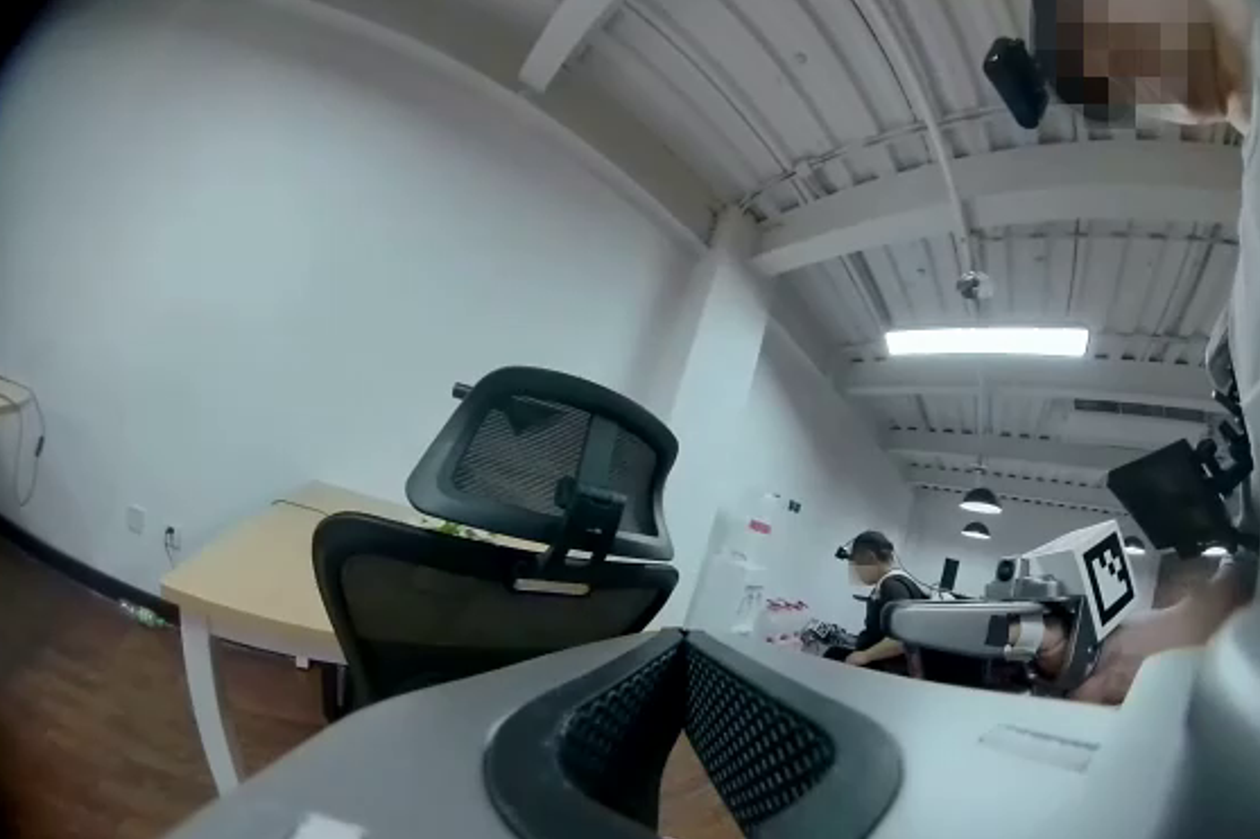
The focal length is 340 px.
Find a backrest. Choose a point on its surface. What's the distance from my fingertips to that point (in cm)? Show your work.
Where the fingertips would meet: pixel (697, 628), depth ≈ 11.0 cm
Backrest: pixel (532, 437), depth ≈ 35.3 cm
Ahead = object depth − fingertip depth = 35.3 − 11.0 = 24.3 cm
Right of the fingertips ≈ -16.1 cm
Down from the fingertips ≈ -9.0 cm
Distance = √(ahead² + right² + down²) = √(24.3² + (-16.1)² + (-9.0)²) = 30.5 cm
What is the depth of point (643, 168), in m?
1.45
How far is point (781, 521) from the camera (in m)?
2.81
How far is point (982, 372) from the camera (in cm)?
221.9
